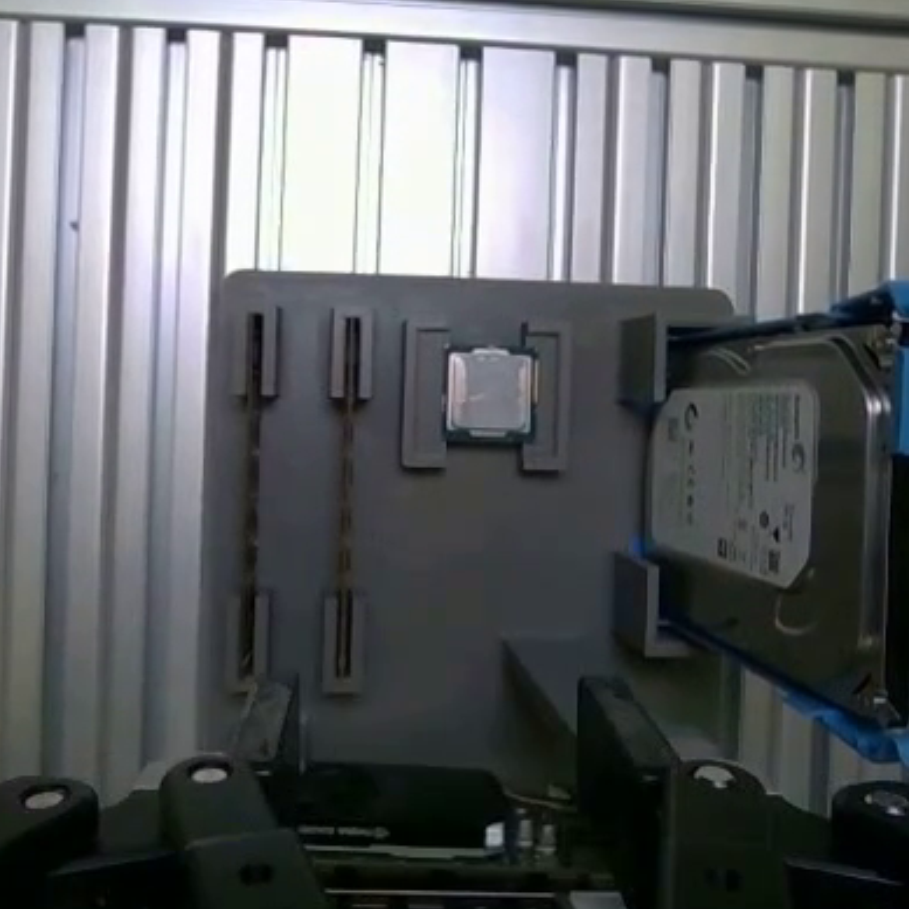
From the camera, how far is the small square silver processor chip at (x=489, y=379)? About 35.5 centimetres.
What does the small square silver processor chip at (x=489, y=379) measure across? About 3.3 centimetres.
